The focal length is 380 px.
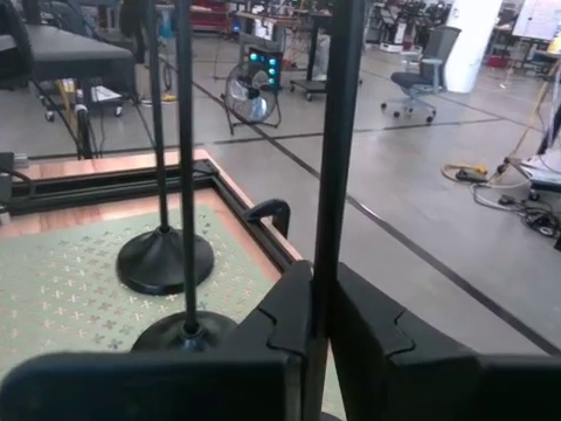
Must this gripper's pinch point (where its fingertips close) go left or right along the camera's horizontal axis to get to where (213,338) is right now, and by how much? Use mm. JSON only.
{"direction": "left", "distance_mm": 47}

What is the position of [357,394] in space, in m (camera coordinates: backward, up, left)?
(-0.072, -0.035, -0.015)

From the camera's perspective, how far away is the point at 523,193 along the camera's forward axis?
281.1cm

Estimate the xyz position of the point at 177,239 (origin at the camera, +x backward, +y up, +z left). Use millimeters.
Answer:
(-269, -20, 73)

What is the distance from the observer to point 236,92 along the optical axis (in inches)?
141.37

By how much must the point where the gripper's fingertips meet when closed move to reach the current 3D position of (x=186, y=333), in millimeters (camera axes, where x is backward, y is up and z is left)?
(-88, -45, 61)

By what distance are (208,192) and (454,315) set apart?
1.42 metres

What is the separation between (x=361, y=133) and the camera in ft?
11.98

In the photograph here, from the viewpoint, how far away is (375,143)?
136.60 inches

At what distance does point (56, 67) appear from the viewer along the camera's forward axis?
875mm

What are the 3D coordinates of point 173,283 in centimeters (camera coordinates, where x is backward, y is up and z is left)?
(-25.0, -4.8, 7.0)

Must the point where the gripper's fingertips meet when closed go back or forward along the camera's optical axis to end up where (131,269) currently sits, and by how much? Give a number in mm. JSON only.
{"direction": "forward", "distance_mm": 144}

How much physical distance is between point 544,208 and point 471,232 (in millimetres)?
684

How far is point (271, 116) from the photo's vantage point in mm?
3956

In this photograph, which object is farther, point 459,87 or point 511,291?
point 459,87

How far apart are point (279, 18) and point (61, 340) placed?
16.210 ft

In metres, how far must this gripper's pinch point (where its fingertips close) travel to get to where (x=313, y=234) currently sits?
2.04

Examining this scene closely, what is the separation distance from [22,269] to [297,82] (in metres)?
4.72

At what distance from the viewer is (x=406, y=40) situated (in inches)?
207.05

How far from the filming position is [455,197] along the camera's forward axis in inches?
105.51

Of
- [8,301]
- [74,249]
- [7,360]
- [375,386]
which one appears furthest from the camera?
[74,249]

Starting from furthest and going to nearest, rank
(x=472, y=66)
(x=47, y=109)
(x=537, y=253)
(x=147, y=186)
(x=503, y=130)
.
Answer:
1. (x=472, y=66)
2. (x=503, y=130)
3. (x=47, y=109)
4. (x=537, y=253)
5. (x=147, y=186)

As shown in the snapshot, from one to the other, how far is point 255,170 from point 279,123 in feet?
3.69

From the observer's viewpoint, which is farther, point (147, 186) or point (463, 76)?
point (463, 76)

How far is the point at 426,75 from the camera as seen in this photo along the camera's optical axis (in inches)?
157.62

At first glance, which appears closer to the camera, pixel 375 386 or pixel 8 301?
pixel 375 386

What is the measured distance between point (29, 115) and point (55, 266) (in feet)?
12.24
